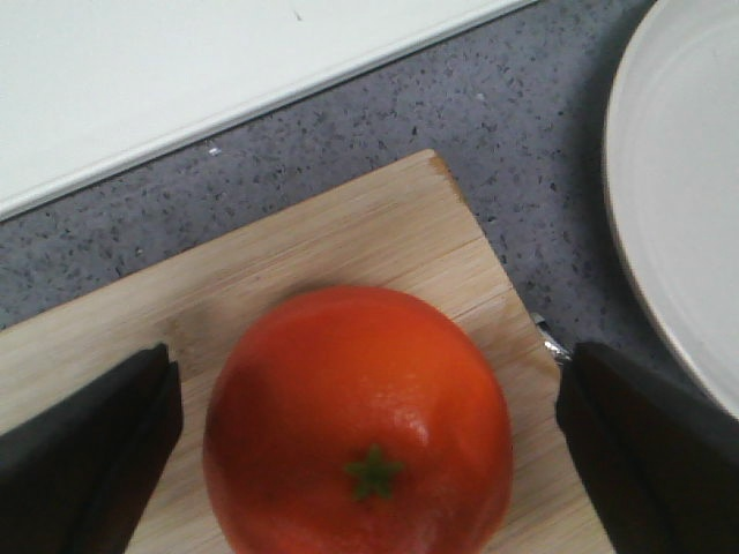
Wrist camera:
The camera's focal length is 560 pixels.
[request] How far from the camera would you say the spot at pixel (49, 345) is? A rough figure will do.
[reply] 0.16m
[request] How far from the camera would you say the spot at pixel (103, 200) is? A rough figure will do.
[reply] 0.18m
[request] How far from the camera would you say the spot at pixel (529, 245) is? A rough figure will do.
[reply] 0.20m
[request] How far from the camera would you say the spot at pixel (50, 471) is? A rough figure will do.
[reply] 0.07m
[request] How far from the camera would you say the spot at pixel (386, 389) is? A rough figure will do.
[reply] 0.11m
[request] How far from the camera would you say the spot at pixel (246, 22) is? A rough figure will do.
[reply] 0.20m
